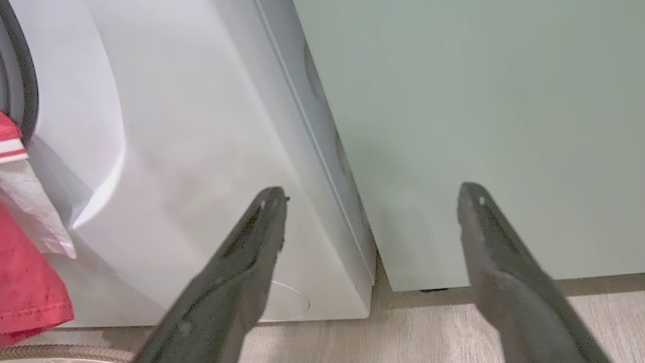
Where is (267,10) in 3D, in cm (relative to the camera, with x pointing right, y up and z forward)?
(-3.2, 9.8, 24.0)

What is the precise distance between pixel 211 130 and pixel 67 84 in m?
0.11

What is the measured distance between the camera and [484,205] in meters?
0.09

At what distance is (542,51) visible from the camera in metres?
0.22

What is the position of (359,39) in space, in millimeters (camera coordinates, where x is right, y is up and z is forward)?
(20, 79, 231)

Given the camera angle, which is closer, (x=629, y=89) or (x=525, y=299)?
(x=525, y=299)

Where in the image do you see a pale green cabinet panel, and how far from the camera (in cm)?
[594, 32], 21.0 cm

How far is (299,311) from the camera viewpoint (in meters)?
0.51

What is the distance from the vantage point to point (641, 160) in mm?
278

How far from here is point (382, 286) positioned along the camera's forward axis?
21.85 inches

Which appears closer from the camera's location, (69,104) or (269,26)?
(269,26)

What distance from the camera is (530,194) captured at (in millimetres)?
317

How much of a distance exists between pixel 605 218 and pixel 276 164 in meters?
0.27

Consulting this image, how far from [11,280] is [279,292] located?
23.4cm

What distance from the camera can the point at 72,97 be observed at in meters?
0.31

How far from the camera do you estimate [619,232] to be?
1.126 ft

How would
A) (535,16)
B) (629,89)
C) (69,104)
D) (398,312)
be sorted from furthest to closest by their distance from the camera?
(398,312), (69,104), (629,89), (535,16)

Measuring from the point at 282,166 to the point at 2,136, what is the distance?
0.21 meters
